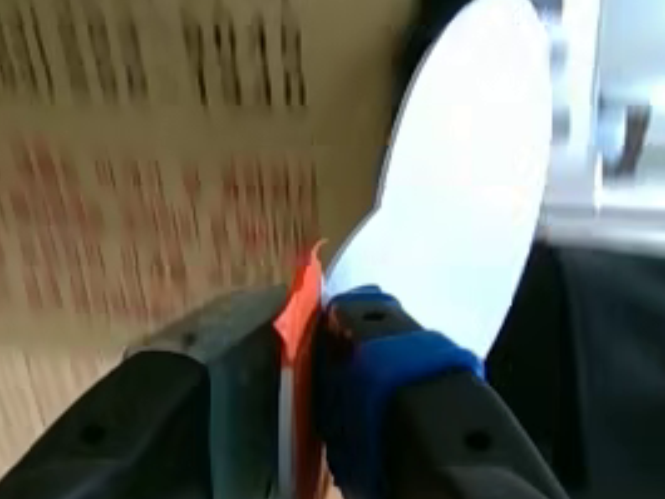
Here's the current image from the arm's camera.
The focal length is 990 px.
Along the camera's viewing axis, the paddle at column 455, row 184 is 15.1 centimetres out.
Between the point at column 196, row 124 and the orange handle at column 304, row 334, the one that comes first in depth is the orange handle at column 304, row 334.
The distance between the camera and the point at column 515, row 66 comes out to 15.4 centimetres.
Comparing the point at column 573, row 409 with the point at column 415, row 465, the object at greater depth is the point at column 573, row 409.
